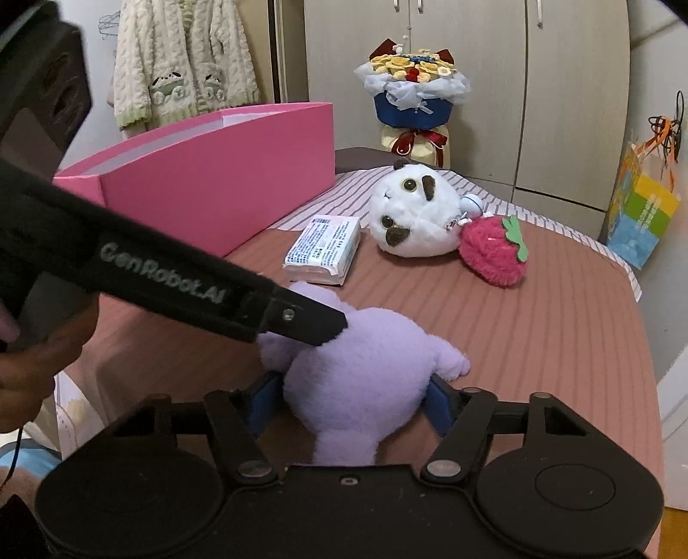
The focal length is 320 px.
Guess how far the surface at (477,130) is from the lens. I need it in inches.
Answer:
31.5
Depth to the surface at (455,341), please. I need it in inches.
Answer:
7.2
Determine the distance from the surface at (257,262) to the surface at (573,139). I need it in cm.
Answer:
96.7
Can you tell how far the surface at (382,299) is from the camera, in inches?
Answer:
8.5
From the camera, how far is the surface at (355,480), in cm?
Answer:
5.6
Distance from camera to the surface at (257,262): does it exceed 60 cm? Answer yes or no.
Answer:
no
